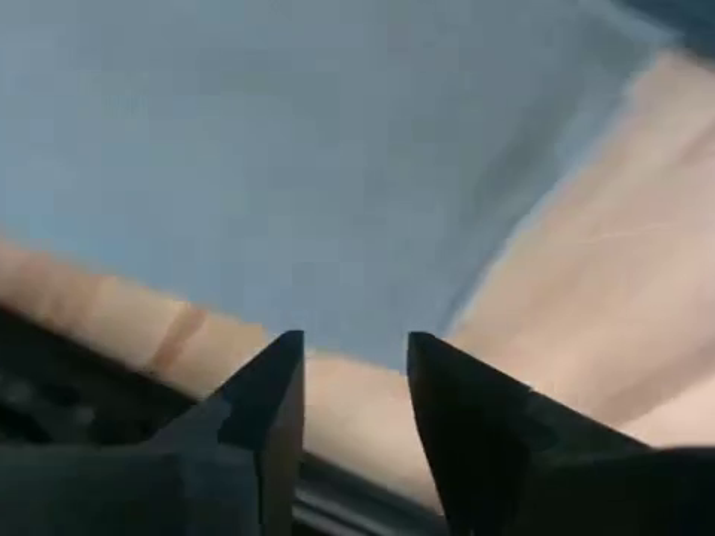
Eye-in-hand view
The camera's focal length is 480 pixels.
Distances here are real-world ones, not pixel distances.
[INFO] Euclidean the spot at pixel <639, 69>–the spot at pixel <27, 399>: 0.233 meters.
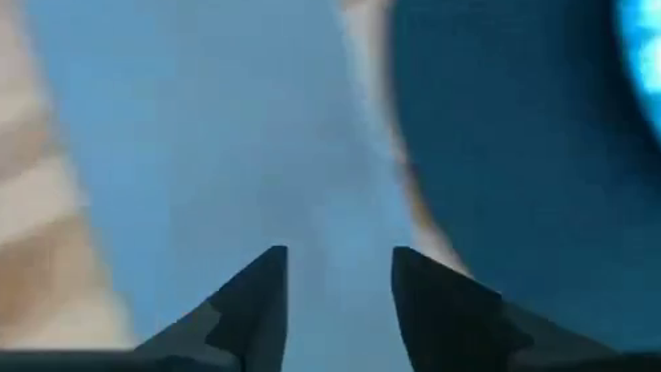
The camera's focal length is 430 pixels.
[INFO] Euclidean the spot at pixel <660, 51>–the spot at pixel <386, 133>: 0.121 meters.
